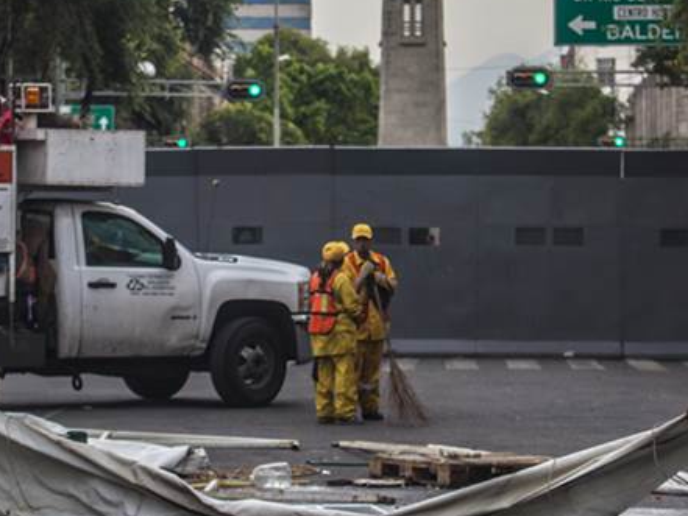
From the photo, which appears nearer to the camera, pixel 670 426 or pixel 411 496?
pixel 670 426

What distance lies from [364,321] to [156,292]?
2.44 metres

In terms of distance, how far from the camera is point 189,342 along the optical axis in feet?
80.2

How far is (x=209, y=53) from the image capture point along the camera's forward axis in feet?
260

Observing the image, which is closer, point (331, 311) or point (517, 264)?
point (331, 311)

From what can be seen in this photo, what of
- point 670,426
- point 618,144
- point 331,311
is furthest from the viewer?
point 618,144

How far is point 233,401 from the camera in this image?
24789mm

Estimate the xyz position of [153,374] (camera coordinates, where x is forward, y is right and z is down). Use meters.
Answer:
(25.03, -1.99, 1.22)

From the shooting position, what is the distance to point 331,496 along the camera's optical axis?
616 inches

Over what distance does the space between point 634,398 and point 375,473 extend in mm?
10776

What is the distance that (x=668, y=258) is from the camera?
40.7 metres

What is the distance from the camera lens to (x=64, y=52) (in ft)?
166

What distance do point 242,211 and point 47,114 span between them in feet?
56.6

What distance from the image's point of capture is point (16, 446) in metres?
12.8

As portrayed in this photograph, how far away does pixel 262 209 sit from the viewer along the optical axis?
132ft

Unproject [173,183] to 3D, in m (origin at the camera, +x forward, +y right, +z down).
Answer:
(40.65, -2.89, -1.27)

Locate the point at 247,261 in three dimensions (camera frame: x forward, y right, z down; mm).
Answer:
(25222, -1019, 33)

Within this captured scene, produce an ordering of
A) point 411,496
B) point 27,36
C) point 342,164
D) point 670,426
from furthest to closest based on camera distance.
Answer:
1. point 27,36
2. point 342,164
3. point 411,496
4. point 670,426

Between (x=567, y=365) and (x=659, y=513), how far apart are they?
21.3 meters

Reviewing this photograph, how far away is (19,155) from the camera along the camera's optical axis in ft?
75.7

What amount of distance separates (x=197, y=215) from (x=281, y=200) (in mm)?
1481

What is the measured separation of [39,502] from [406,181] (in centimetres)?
2772

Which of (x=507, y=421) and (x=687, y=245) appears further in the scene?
(x=687, y=245)
